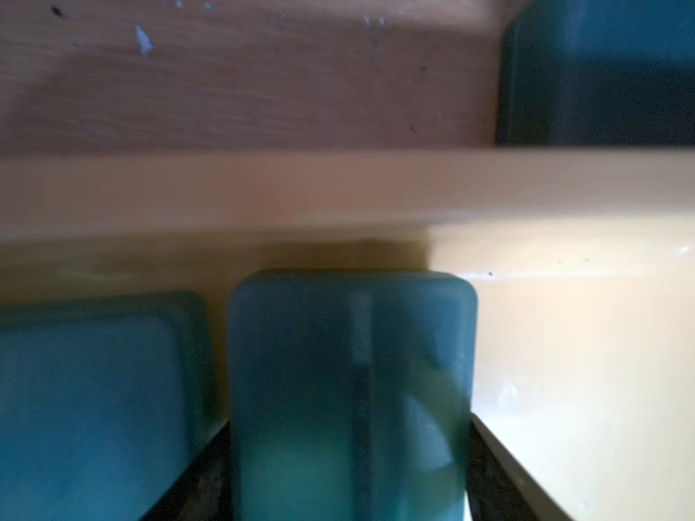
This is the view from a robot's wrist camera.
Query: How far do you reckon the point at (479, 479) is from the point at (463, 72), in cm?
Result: Close to 11.9 centimetres.
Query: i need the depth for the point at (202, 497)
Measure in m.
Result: Around 0.068 metres.
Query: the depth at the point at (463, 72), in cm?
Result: I'd say 10.2 centimetres.
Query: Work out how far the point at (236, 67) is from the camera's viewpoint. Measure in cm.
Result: I'd estimate 9.4 centimetres.
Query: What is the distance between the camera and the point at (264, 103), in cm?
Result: About 9.6 centimetres from the camera.
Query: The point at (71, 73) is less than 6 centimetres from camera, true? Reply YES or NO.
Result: NO
